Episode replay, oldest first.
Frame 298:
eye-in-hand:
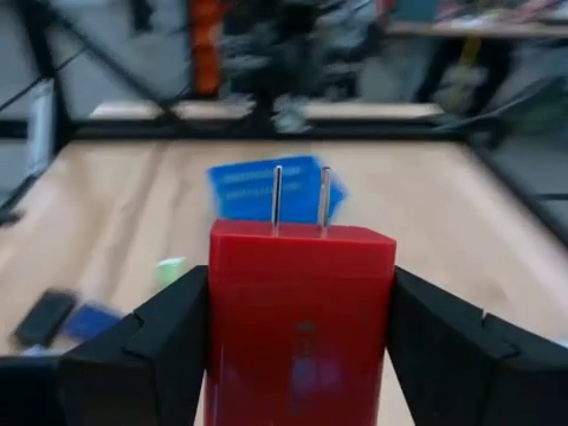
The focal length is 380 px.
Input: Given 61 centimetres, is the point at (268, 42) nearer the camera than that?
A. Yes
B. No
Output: A
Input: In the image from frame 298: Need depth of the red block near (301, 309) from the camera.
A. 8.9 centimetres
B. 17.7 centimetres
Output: A
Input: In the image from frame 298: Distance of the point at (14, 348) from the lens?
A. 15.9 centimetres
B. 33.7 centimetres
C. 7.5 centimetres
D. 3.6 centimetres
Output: B
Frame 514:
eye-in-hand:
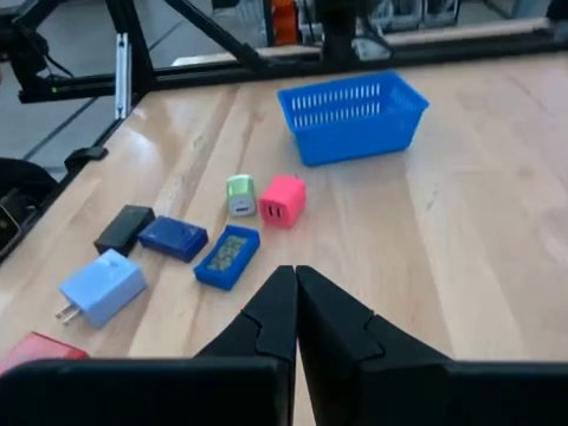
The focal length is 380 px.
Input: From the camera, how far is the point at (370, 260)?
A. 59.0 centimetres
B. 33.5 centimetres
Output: B
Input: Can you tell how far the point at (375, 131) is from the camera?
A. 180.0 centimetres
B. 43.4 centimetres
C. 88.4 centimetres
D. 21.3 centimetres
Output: B
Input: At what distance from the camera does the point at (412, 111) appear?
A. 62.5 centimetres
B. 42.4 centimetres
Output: B
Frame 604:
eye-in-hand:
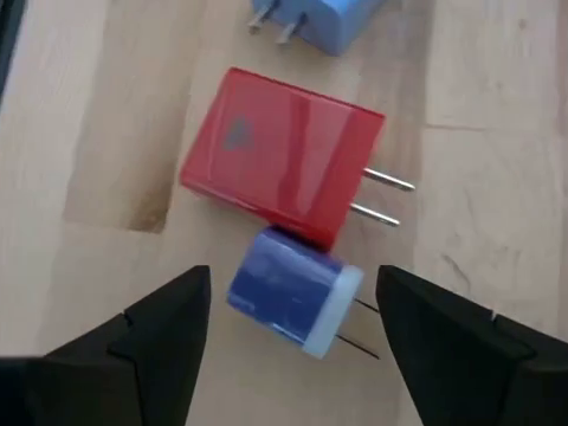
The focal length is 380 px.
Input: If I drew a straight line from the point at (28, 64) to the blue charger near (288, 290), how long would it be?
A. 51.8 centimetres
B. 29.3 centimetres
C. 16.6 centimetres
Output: C
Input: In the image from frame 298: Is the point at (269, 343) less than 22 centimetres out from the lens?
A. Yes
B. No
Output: A
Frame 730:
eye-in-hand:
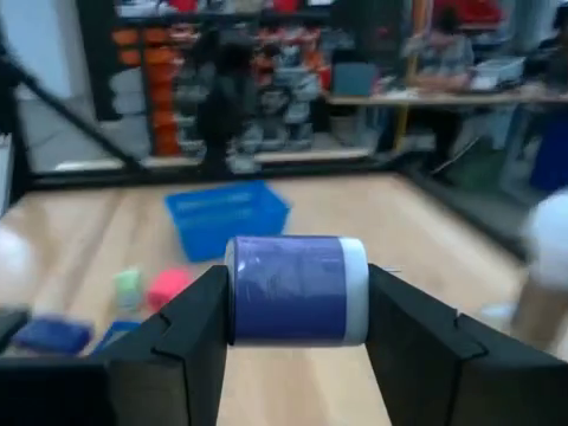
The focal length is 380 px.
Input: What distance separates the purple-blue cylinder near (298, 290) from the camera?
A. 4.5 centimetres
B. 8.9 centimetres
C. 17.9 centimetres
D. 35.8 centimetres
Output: B
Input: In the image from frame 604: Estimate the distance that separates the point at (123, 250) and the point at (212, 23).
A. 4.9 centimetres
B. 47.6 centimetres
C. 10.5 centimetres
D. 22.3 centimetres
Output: C
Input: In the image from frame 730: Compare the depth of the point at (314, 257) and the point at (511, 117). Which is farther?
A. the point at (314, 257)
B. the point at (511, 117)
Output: B
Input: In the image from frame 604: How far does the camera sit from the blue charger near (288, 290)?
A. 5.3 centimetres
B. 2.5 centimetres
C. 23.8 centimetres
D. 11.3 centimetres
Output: D
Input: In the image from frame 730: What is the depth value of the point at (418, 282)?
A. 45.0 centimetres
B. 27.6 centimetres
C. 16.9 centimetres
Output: A
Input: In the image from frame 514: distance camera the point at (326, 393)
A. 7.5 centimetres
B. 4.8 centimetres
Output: A
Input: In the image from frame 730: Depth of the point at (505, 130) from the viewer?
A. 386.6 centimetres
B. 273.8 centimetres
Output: B
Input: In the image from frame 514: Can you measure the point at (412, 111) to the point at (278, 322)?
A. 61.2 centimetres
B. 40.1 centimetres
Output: B
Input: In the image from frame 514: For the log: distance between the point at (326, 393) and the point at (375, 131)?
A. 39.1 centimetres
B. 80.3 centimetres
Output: A
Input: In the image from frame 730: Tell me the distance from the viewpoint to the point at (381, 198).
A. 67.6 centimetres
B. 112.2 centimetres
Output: A
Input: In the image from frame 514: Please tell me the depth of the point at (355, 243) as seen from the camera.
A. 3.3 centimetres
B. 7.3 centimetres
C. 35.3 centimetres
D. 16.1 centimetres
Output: C
